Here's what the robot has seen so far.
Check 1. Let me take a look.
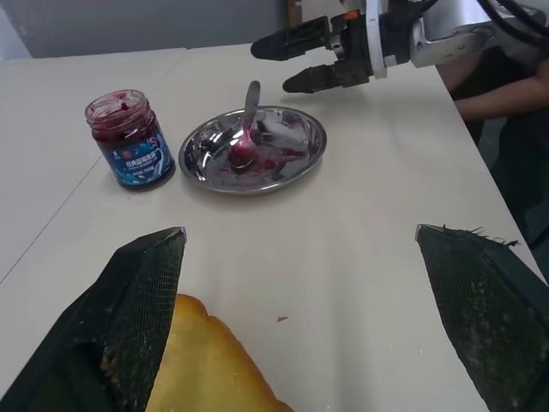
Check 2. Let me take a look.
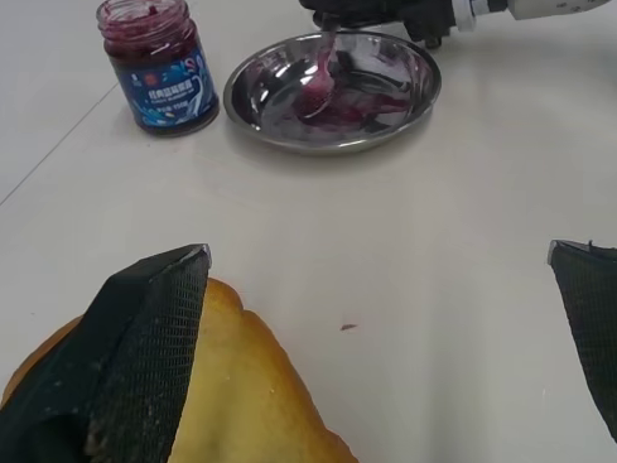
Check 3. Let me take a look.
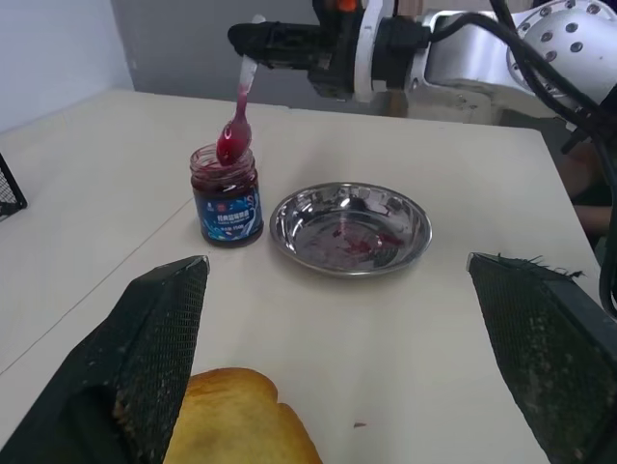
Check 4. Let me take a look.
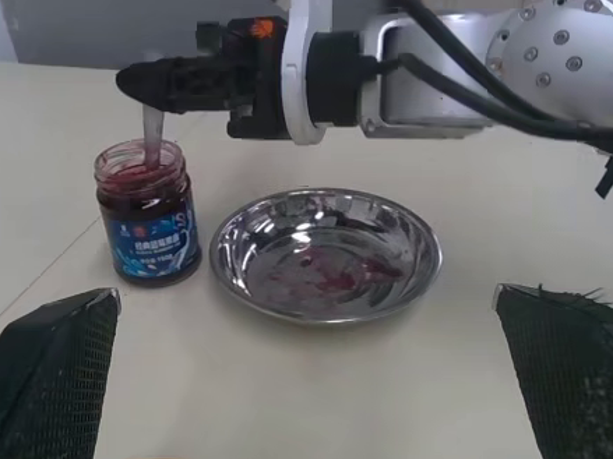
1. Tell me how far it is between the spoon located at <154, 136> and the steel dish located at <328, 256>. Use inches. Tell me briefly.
Just about 5.2 inches.
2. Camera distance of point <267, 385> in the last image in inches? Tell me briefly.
10.8 inches or so.
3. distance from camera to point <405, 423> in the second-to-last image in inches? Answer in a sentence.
I'd estimate 8.3 inches.
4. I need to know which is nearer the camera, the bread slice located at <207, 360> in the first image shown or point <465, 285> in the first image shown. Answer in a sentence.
Point <465, 285> in the first image shown is closer.
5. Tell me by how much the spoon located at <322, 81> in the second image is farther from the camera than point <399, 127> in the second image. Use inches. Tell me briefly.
Just about 2.7 inches.
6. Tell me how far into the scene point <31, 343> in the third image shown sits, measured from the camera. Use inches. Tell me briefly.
10.1 inches, roughly.
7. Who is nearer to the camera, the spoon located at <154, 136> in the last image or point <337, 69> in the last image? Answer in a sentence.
That would be point <337, 69> in the last image.
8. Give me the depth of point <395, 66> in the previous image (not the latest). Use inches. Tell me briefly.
Somewhere near 9.5 inches.
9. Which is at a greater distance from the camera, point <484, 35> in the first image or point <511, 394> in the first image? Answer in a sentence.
Point <484, 35> in the first image is further away.
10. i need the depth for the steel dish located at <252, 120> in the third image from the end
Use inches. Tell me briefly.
Roughly 12.6 inches.
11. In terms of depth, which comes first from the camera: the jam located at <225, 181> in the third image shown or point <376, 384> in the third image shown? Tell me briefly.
Point <376, 384> in the third image shown, it seems.
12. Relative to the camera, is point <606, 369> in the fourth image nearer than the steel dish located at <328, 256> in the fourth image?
yes
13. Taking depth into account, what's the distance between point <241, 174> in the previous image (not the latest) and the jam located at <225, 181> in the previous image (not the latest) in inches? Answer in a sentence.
That's roughly 0.6 inches.
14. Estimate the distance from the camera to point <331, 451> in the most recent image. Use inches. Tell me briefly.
Somewhere near 9.6 inches.
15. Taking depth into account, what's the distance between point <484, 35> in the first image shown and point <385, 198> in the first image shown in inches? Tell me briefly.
roughly 6.0 inches
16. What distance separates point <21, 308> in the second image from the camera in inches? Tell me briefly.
Somewhere near 9.8 inches.
